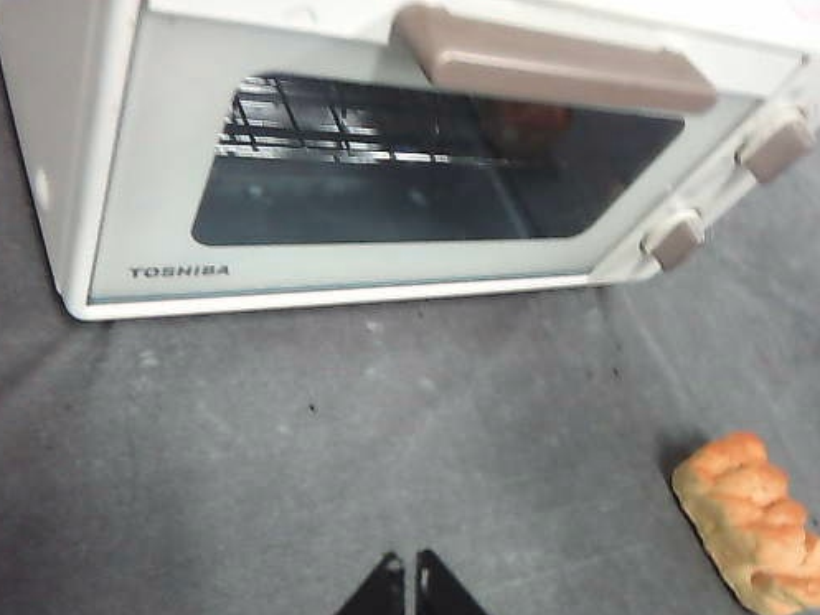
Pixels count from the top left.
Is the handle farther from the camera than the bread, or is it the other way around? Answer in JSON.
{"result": "bread"}
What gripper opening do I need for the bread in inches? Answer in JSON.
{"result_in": 2.2}
